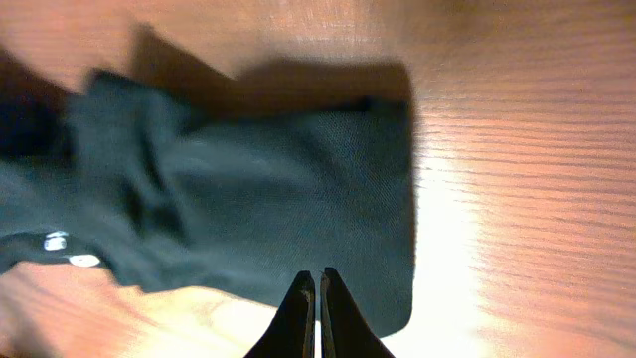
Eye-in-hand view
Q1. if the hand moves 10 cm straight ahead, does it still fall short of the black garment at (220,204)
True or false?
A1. false

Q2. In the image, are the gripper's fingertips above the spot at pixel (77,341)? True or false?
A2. true

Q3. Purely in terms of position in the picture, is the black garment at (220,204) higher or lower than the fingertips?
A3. higher

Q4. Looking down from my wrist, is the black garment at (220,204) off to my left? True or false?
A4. true

